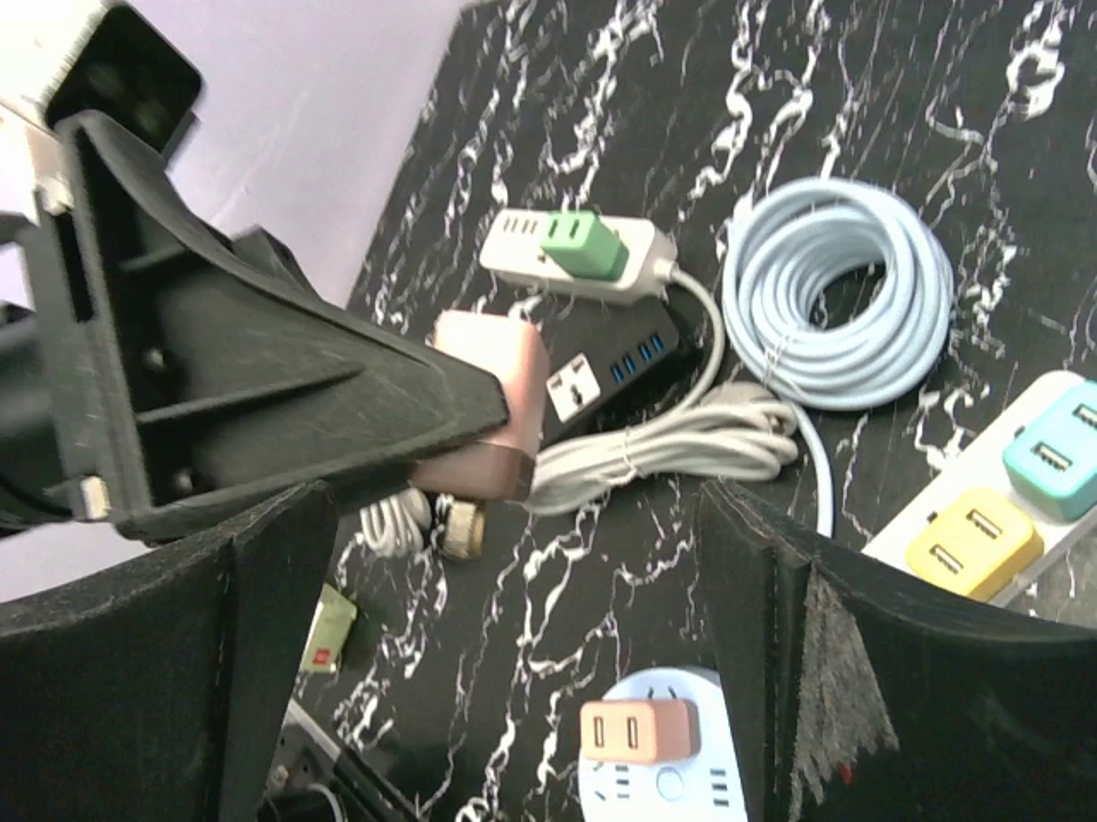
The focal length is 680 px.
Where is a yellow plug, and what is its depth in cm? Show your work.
Pixel: (981, 540)
Edge pixels: (944, 512), (1005, 583)
Span in the image = √((1005 − 944)² + (583 − 512)²) = 94 px
Real span ≈ 3.4 cm
Distance = focal length × real span ÷ span in the image = 680 × 3.4 ÷ 94 = 24.6 cm
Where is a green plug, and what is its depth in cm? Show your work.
Pixel: (576, 240)
Edge pixels: (545, 232), (627, 259)
Span in the image = √((627 − 545)² + (259 − 232)²) = 86 px
Real span ≈ 5.5 cm
Distance = focal length × real span ÷ span in the image = 680 × 5.5 ÷ 86 = 43.5 cm
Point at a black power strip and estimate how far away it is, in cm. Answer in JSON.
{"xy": [623, 363], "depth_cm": 41.8}
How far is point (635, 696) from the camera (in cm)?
34.9
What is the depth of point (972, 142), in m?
0.355
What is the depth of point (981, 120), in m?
0.355
